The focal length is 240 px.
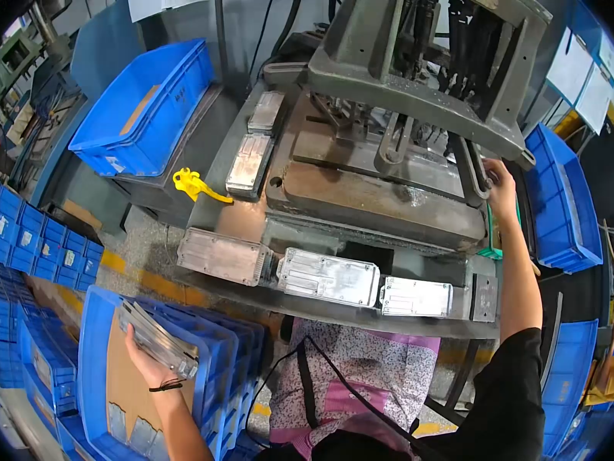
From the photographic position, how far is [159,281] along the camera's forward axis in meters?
1.123

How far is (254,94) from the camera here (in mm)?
579

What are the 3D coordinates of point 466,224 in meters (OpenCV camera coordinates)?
(0.303, -0.012, 0.375)

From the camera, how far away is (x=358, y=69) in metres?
0.239

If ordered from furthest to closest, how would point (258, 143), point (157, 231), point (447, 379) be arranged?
1. point (157, 231)
2. point (447, 379)
3. point (258, 143)

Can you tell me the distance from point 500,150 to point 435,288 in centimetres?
28.0

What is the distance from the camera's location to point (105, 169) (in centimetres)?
59.1

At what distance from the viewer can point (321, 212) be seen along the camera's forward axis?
42.9 centimetres

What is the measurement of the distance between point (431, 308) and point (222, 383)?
0.502 m

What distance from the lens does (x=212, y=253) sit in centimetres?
37.0

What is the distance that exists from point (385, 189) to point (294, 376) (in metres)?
0.457

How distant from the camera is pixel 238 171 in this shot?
50.3cm

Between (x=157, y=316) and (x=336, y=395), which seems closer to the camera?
(x=157, y=316)

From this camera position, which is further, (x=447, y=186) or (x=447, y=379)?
(x=447, y=379)

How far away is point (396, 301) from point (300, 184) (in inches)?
10.72

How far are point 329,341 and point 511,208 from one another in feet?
1.645

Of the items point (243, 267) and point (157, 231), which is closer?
point (243, 267)

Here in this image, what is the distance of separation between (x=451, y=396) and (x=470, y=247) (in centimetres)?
84.2

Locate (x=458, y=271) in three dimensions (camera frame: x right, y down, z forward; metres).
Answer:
(0.361, 0.096, 0.471)

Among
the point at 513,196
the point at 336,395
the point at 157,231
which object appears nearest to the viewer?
the point at 513,196

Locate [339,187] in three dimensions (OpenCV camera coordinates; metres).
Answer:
(0.055, -0.073, 0.395)

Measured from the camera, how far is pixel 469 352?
0.795 meters

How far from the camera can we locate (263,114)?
1.822ft
